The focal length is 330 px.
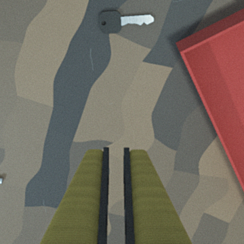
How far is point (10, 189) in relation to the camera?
0.39 meters

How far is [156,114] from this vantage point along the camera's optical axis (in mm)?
341

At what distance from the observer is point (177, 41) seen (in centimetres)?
30.4

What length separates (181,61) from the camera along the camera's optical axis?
31.4 centimetres

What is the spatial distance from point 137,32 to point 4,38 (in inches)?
4.79

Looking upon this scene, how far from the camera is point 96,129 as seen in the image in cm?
35.0

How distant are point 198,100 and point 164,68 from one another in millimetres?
48

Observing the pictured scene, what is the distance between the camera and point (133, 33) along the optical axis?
0.988 ft

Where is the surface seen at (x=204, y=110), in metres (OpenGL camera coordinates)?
(0.083, 0.011, -0.339)

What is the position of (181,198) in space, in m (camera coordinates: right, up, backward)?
(0.069, -0.089, -0.394)

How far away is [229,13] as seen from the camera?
293 millimetres

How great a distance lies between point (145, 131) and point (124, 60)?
8.1cm

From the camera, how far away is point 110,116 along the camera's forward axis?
0.34 metres
